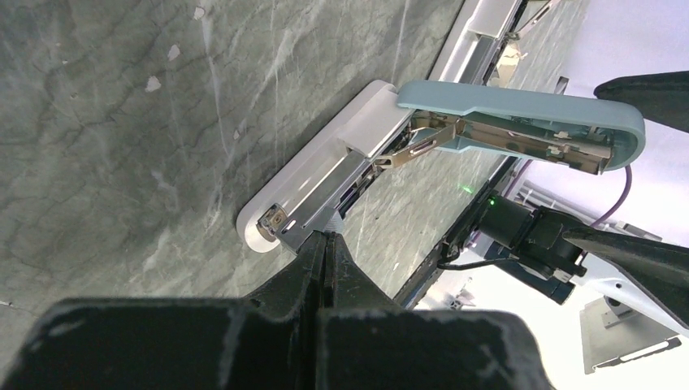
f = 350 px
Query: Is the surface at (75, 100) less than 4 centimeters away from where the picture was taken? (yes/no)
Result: No.
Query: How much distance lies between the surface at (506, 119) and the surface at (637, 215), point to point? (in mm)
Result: Just about 743 millimeters.
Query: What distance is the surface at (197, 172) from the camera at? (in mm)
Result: The surface at (197, 172) sits about 126 millimeters away.
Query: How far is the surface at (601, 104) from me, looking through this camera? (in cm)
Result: Roughly 13.9 centimeters.
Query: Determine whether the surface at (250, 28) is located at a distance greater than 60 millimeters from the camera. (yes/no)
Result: Yes.
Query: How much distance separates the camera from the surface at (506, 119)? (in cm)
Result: It's roughly 15.8 centimeters from the lens.
